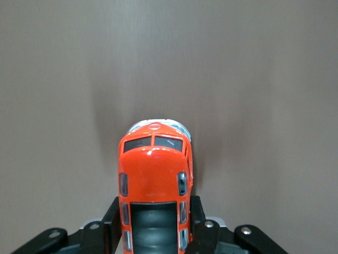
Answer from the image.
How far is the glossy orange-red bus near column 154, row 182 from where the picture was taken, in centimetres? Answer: 11.8 centimetres from the camera.
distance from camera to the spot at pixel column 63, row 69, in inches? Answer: 6.2 inches from the camera.
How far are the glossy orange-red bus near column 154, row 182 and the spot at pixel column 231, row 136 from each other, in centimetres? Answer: The distance is about 7.8 centimetres.
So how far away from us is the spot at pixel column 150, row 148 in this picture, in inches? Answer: Close to 4.7 inches.
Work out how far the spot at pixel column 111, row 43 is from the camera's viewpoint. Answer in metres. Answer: About 0.155 metres from the camera.
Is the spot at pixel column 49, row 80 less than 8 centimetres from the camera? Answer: no
